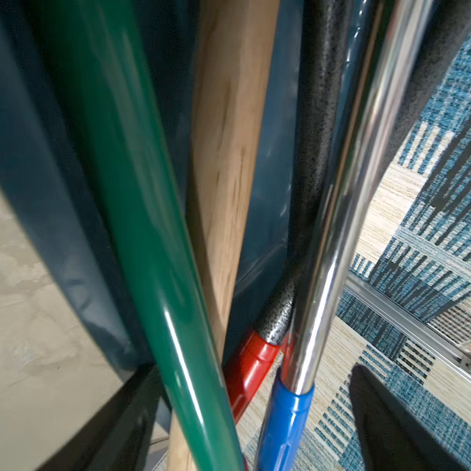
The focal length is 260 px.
- Would the gripper still be short of the wooden handle at pixel (236,23) after advancing 10 cm in the direction it points?
- no
- Would the gripper still be short of the red grip at pixel (250,364) after advancing 3 cm in the direction it points?
- yes
- How far should the hand move laterally to line up with the red grip at pixel (250,364)?
- left: 0.5 cm
